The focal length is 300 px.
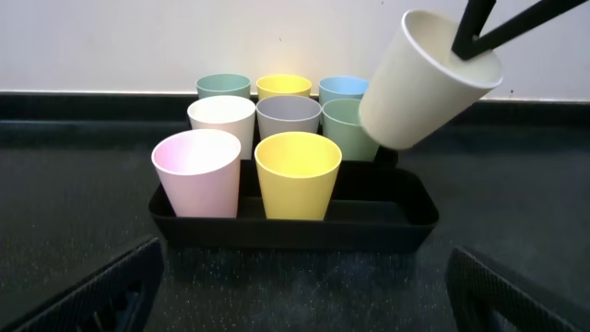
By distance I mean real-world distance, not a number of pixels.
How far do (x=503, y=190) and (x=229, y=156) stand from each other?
0.34m

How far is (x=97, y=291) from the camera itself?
0.250 feet

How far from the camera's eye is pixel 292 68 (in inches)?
18.02

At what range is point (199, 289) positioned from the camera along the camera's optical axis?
0.804ft

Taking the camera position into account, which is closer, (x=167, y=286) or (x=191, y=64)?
(x=167, y=286)

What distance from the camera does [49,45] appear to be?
1.418 ft

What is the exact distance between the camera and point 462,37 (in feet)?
0.68

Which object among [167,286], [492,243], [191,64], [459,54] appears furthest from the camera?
[191,64]

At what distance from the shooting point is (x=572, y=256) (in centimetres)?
28.4

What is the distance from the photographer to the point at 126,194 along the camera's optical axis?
342 mm

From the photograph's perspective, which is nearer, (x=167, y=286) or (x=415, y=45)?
(x=415, y=45)

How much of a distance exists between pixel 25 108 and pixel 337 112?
19.30 inches

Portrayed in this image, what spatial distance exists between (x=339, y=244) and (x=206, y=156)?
0.15 metres

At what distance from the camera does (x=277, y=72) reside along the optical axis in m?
0.46

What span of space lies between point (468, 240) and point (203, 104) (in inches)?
12.61

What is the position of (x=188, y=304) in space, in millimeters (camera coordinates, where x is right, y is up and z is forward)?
(-78, -108, 233)

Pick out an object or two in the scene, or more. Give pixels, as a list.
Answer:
- yellow cup (297, 173)
- pink cup (196, 171)

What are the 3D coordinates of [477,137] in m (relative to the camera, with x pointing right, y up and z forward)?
(0.306, 0.047, 0.482)
